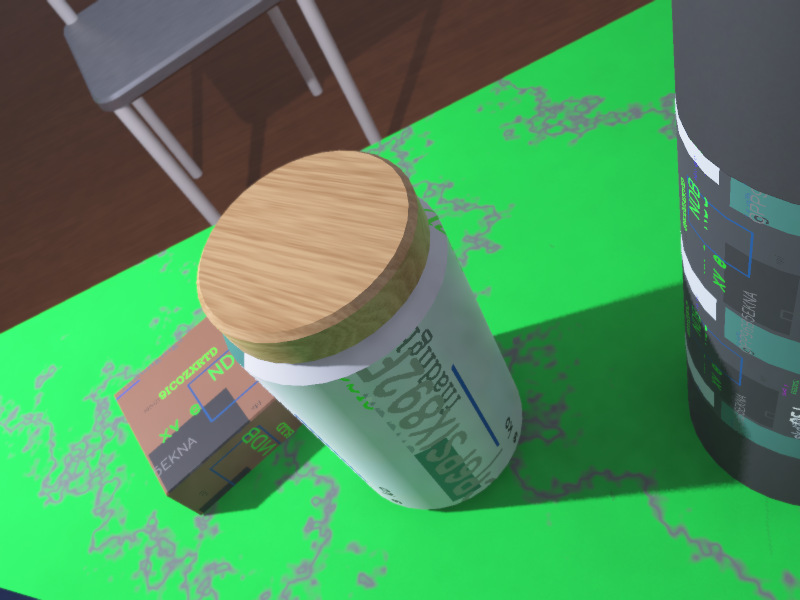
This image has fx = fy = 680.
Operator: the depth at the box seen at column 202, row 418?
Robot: 30.4 cm.
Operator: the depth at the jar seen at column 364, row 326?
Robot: 17.7 cm.
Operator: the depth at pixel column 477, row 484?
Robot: 25.8 cm.
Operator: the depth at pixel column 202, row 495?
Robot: 30.1 cm.
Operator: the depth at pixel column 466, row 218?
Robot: 35.6 cm.
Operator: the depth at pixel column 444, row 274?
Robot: 19.2 cm.
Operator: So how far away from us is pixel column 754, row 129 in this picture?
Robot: 11.7 cm.
